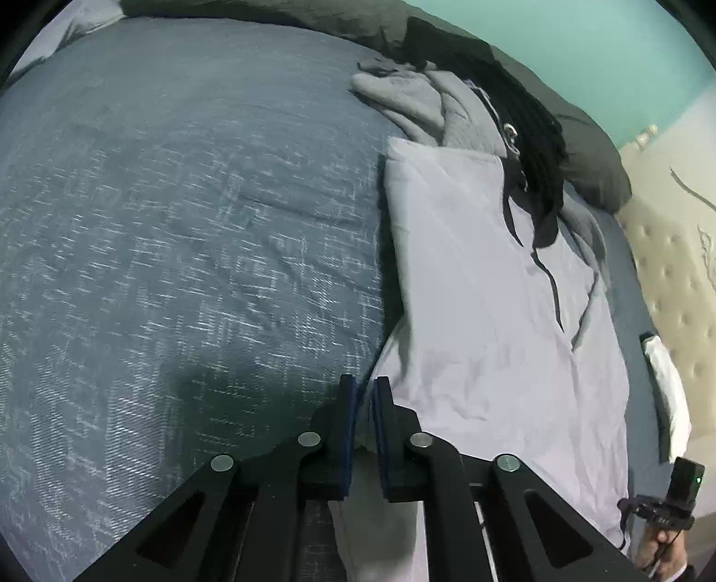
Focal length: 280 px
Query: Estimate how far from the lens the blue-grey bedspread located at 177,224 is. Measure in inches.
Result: 5.4 in
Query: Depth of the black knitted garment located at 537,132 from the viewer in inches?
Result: 12.9 in
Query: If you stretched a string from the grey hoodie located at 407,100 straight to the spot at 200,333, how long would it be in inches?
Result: 12.7 in
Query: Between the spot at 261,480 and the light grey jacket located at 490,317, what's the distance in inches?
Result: 6.2 in
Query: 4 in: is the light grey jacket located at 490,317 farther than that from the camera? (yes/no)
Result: yes
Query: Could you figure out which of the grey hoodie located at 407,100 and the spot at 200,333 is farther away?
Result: the grey hoodie located at 407,100
